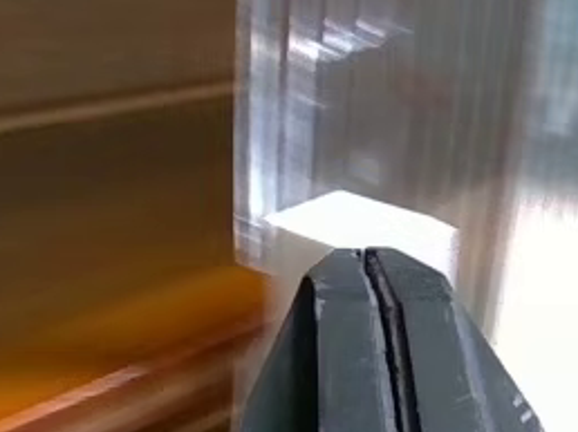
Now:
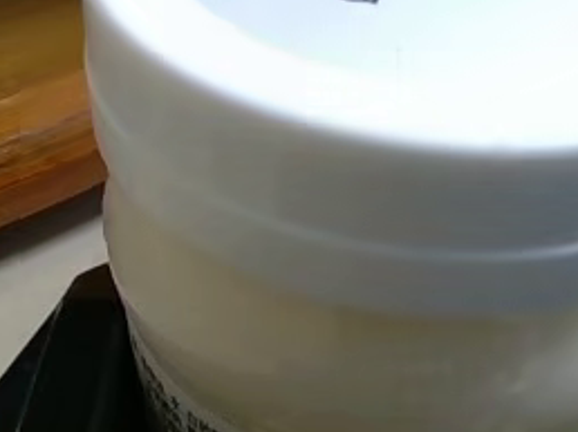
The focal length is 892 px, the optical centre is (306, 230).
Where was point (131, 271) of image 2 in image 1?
out of view
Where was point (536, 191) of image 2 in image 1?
out of view
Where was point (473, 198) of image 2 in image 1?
out of view
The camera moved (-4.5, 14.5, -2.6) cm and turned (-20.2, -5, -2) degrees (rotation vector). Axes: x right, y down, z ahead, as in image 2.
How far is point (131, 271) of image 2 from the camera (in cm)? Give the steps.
Match in image 1: out of view, so can't triangulate
Depth by eye ≈ 6.9 cm
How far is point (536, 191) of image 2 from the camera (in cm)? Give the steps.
Match in image 1: out of view, so can't triangulate
Depth by eye ≈ 5.4 cm
